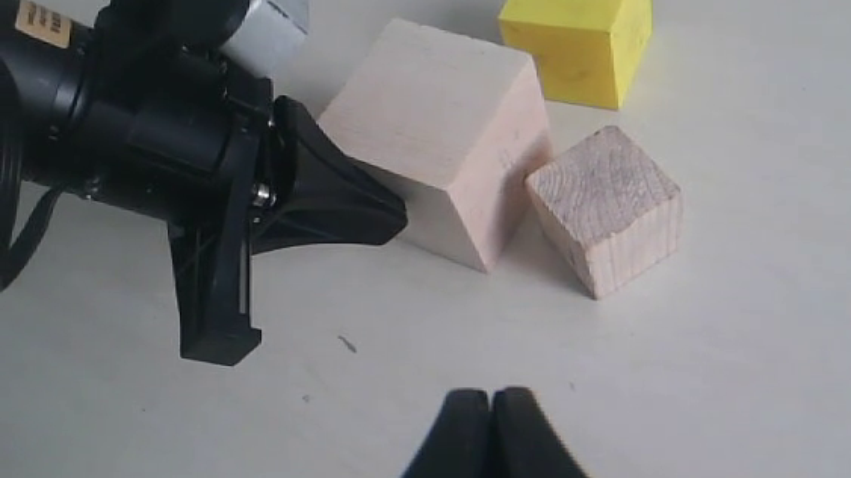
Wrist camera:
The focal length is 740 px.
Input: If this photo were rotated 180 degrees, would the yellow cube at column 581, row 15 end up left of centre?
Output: yes
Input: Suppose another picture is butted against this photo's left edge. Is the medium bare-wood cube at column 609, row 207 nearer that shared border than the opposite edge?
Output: no
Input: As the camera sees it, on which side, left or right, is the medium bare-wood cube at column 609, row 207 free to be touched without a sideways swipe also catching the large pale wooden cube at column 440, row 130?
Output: right
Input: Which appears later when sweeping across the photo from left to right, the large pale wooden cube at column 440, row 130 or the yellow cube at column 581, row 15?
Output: the yellow cube
